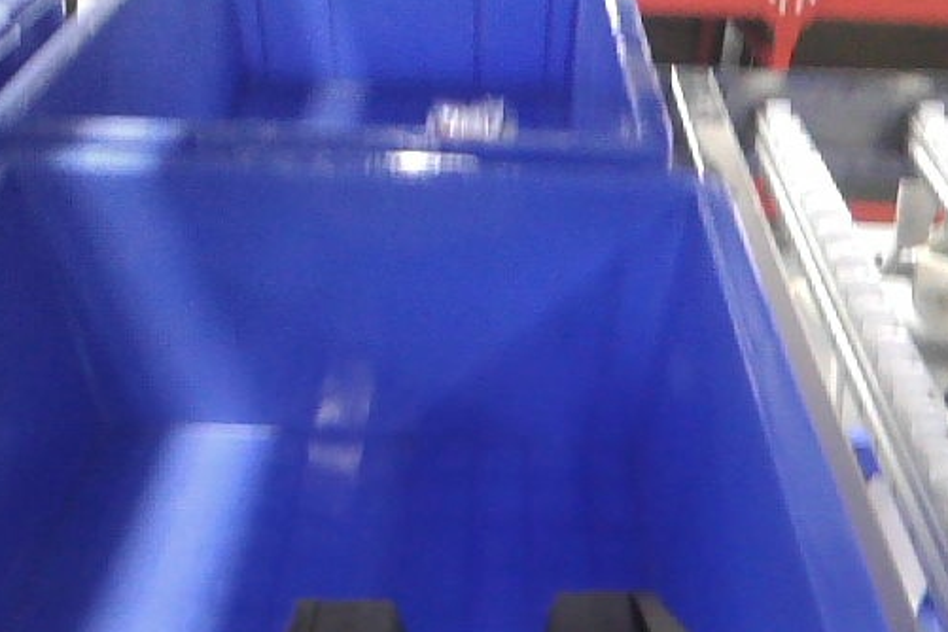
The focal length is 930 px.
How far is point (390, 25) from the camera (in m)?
0.867
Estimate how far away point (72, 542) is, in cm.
49.4
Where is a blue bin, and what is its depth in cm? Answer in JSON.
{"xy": [534, 67], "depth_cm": 88.5}
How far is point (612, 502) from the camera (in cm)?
52.8
